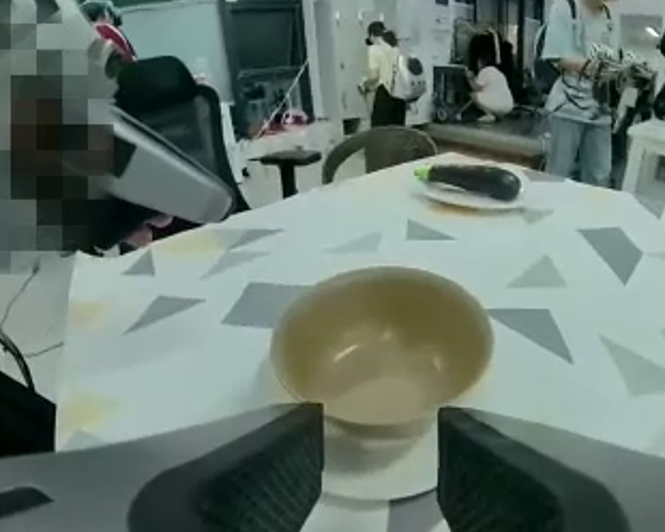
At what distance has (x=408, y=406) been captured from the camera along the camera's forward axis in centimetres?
17.5

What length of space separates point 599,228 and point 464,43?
211.68 inches

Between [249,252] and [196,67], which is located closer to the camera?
[249,252]

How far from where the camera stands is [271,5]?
10.419 ft

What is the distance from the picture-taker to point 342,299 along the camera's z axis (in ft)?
0.698

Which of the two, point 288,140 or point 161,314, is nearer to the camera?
point 161,314

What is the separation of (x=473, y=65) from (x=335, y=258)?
5291 millimetres

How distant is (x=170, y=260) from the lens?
0.381m

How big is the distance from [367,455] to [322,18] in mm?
3992

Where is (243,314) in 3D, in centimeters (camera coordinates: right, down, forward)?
(-7.7, 4.2, 28.0)

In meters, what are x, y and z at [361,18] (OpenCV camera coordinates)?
(0.239, -2.689, 2.978)

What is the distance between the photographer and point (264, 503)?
0.074 metres

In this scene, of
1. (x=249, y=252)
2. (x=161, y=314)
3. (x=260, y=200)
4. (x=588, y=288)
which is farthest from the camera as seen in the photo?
(x=260, y=200)

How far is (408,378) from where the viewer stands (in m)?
0.191

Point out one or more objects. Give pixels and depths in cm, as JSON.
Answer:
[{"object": "bowl", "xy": [385, 342], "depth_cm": 21.3}]

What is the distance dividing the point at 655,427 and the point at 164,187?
312 millimetres

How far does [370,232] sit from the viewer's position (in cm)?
38.0

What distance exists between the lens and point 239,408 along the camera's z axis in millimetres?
198
